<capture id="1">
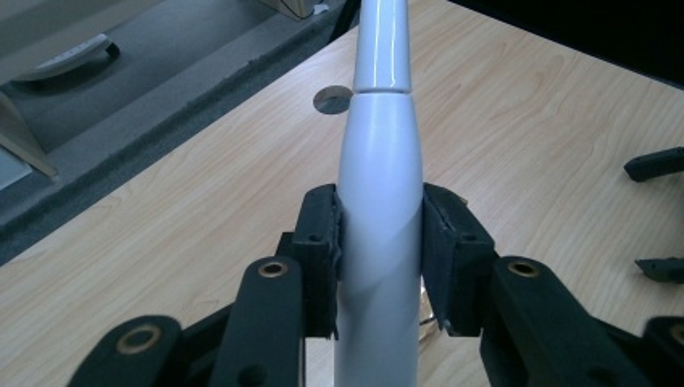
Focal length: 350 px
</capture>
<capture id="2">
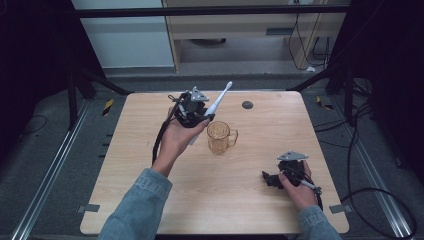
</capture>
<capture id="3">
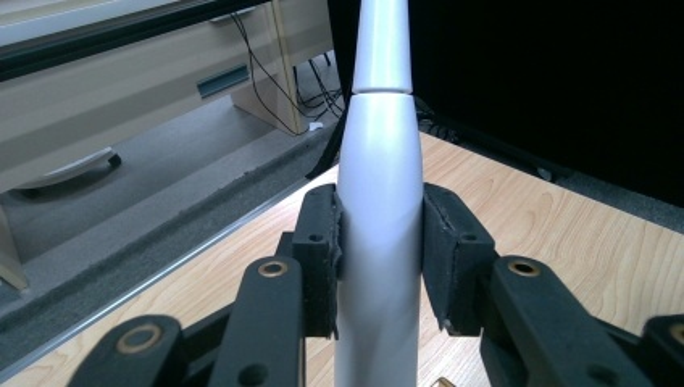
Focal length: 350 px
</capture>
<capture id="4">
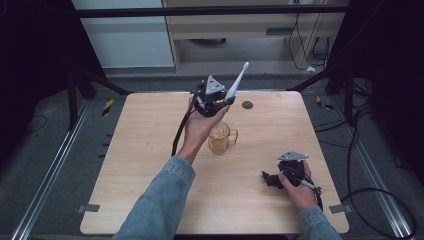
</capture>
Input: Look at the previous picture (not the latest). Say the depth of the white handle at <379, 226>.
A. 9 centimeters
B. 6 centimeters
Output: A
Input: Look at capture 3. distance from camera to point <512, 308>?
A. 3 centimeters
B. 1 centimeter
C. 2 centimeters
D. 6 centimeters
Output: D
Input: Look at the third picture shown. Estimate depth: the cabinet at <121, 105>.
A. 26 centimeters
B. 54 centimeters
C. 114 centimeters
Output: C
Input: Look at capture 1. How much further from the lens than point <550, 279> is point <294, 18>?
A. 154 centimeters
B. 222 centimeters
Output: A
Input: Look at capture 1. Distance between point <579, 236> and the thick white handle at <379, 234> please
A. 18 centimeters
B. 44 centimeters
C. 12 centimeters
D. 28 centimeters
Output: D
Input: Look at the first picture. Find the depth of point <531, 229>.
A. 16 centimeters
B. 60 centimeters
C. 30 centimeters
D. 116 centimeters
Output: C
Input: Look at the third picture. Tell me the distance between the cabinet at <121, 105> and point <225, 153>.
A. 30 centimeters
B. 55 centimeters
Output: B
